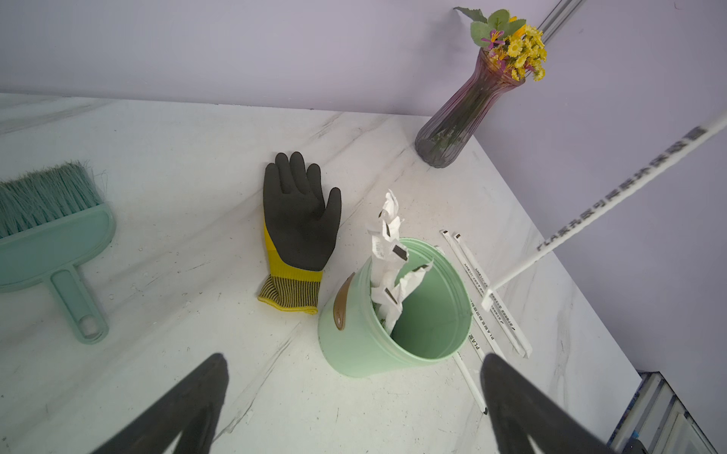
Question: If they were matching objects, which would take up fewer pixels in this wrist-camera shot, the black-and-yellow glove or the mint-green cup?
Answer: the black-and-yellow glove

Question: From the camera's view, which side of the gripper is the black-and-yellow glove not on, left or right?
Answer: right

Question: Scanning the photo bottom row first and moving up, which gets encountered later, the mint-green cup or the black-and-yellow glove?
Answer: the black-and-yellow glove

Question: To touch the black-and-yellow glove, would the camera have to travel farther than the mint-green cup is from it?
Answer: yes

